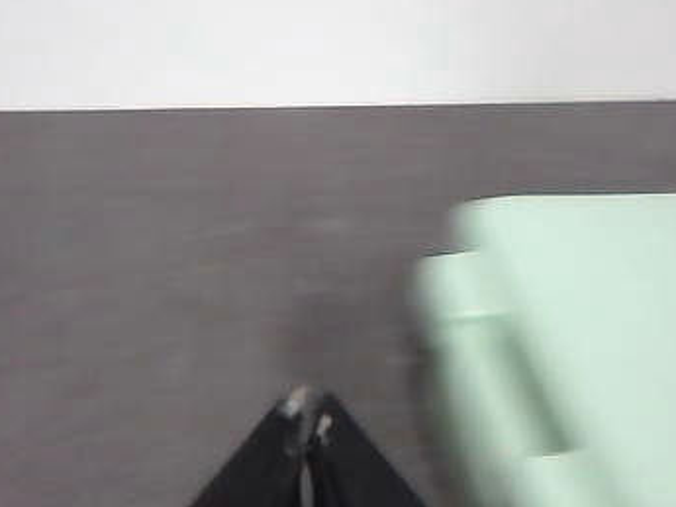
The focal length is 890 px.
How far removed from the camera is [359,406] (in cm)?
43.2

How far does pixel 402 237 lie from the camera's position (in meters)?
0.564

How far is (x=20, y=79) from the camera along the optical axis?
2.285ft

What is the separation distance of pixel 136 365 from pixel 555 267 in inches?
8.34

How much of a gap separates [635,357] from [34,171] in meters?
0.445

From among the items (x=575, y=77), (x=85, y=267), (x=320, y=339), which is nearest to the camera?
(x=320, y=339)

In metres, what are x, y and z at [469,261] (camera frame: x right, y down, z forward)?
(0.058, 0.003, 0.399)

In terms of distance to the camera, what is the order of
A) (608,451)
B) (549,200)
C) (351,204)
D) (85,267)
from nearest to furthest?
(608,451) < (549,200) < (85,267) < (351,204)

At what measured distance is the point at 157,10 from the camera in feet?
2.244

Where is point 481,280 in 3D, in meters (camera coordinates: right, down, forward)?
(0.061, 0.012, 0.386)

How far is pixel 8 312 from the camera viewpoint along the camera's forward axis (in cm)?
48.3

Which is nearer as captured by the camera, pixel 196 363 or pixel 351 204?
pixel 196 363

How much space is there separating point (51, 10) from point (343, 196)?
27.7cm

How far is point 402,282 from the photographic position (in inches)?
20.62

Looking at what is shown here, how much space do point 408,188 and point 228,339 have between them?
20.2 centimetres

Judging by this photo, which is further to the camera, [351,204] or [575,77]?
[575,77]

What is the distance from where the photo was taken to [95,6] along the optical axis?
67.5 centimetres

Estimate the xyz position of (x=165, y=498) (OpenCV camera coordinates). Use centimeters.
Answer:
(-7.3, 10.3, 37.9)

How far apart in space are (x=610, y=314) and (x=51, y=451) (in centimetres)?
24.7

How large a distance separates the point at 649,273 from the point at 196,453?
213 millimetres

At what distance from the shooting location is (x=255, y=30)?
704 millimetres

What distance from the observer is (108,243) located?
21.52 inches
